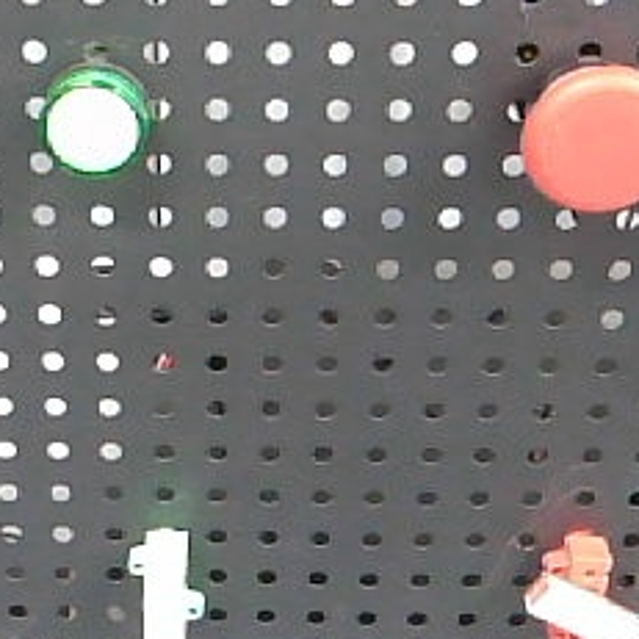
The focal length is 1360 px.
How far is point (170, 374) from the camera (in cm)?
39.4
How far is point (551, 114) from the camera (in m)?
0.330
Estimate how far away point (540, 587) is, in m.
0.410
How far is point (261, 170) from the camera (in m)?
0.365
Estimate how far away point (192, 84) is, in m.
0.354
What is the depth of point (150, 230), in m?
0.374
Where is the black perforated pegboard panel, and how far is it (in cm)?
(31, 233), 37.4 cm
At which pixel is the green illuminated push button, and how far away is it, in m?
(95, 120), 0.346 m
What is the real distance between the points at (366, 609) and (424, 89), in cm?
17.4
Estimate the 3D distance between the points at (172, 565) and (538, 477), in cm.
11.2
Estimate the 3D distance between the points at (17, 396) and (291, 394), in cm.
8.0
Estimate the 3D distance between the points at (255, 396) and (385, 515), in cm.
5.8
